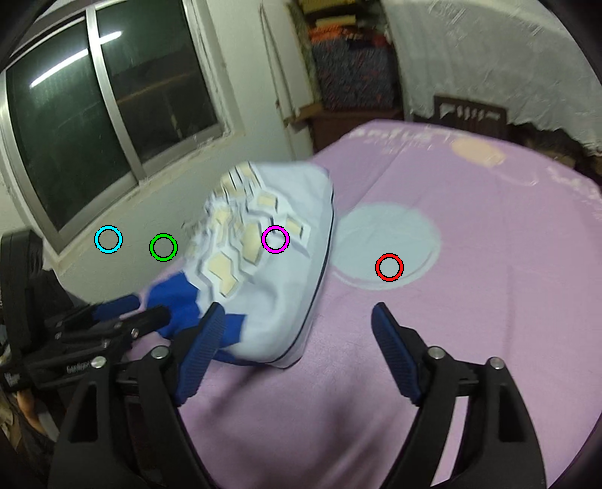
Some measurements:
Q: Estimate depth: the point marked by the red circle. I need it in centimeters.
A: 25.4 centimetres.
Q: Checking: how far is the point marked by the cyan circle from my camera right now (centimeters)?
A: 77.4 centimetres.
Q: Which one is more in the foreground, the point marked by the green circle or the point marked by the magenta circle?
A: The point marked by the magenta circle.
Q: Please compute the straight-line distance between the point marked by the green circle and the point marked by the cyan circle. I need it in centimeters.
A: 30.2 centimetres.
